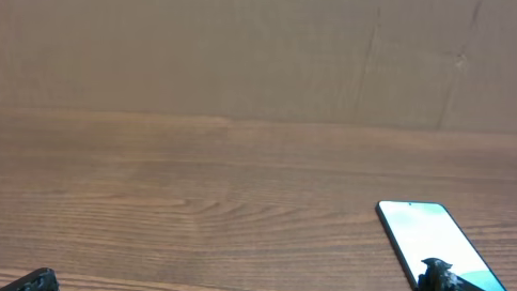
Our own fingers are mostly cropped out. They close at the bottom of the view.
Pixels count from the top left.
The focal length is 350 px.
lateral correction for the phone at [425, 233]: right
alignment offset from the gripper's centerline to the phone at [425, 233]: right: 20.4 cm; down: 14.9 cm
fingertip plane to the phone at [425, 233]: 21.8 cm
